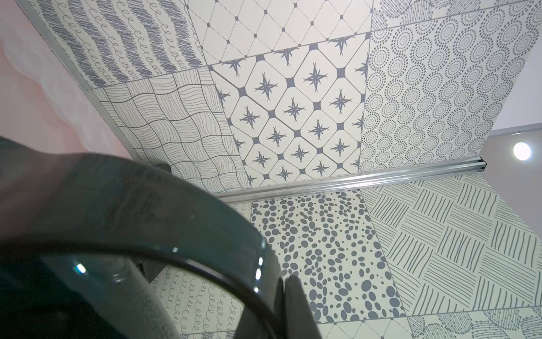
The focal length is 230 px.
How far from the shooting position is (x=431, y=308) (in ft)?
1.568

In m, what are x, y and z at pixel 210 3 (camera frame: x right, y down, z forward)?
(-0.110, -0.283, 0.410)

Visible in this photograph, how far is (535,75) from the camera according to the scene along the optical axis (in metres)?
0.572

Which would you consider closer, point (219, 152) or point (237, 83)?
point (237, 83)

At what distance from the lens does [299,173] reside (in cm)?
71.6

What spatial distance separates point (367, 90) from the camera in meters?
0.529

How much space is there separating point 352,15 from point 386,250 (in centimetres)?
49.4

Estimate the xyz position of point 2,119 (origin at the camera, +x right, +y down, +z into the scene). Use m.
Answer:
(-0.401, -0.070, 0.348)

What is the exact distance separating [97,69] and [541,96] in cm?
111.5

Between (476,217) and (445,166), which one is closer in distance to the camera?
(476,217)

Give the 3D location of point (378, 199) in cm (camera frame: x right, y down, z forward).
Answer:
(31.2, 8.0, 67.4)

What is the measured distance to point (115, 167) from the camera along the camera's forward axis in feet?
0.209

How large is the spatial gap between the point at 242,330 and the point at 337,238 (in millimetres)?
592

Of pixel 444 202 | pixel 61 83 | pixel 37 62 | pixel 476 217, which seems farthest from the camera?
pixel 444 202

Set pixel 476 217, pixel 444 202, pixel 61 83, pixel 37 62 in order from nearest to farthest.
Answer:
pixel 37 62
pixel 61 83
pixel 476 217
pixel 444 202

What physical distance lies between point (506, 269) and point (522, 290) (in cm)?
3.8

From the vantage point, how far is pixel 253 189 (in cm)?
75.8

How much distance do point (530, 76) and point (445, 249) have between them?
0.471 m

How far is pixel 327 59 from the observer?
18.93 inches

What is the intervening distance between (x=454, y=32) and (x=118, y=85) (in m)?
0.715

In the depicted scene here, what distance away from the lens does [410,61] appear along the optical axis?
482mm

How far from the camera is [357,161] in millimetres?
681
